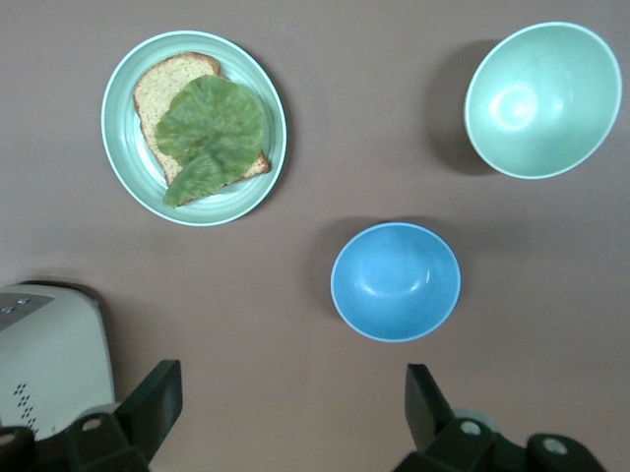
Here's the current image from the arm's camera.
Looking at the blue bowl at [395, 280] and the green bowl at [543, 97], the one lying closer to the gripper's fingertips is the blue bowl.
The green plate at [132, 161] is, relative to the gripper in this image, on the left.
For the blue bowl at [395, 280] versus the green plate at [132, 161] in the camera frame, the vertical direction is down.
